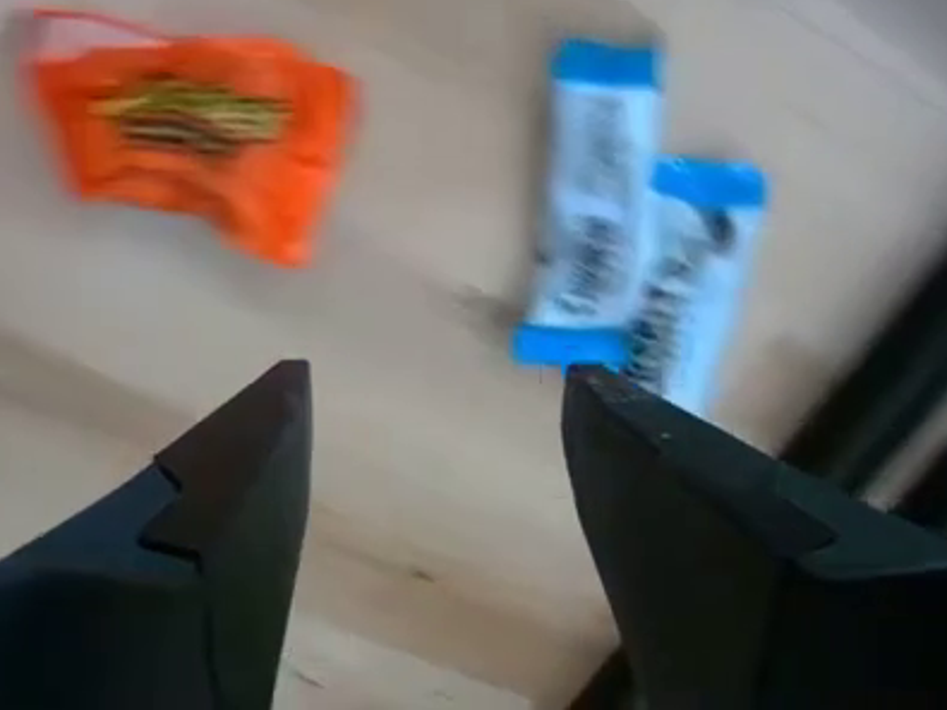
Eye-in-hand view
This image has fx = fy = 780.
Query: Would you mind estimating how wide the orange wrapper is? Use a full sentence.
Result: Side to side, the width of the orange wrapper is about 1.8 inches.
Query: What depth would a depth sensor at the camera report for the orange wrapper? Use a full sentence.
Result: The image puts the orange wrapper at a depth of 7.5 inches.
Query: How long is the orange wrapper physically? Use a full sentence.
Result: The longest visible dimension of the orange wrapper is 3.0 inches.
